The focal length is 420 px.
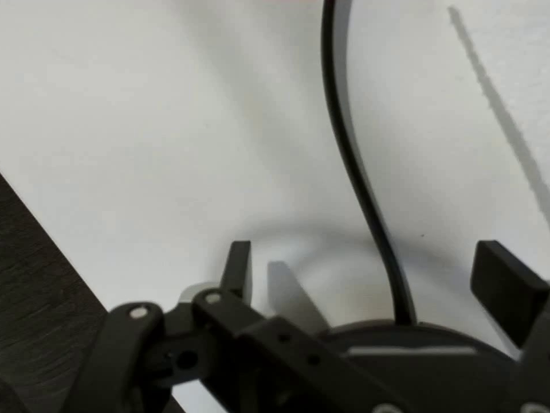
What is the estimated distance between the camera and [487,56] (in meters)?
0.144

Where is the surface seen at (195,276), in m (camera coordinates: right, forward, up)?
(-0.036, 0.194, -0.032)

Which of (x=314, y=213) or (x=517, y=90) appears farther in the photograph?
(x=314, y=213)

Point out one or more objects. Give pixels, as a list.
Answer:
- cord (364,189)

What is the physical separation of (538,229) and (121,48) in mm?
176

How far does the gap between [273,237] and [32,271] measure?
0.566 metres

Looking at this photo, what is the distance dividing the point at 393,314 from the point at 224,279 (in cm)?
9.2

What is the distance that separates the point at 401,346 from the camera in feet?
0.571

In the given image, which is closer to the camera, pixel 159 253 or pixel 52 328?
pixel 159 253

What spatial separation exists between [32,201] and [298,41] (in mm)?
136

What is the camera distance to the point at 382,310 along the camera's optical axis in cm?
18.6

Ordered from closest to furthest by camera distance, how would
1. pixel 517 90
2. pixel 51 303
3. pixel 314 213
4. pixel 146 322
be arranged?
pixel 146 322 < pixel 517 90 < pixel 314 213 < pixel 51 303

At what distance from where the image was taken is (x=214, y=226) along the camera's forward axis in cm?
18.3

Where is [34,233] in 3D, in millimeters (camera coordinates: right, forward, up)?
(-350, 620, -40)

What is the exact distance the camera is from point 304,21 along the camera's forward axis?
14.9 cm

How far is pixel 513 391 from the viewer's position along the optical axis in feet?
0.239

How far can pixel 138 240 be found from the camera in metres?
0.190

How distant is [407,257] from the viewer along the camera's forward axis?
17.6cm
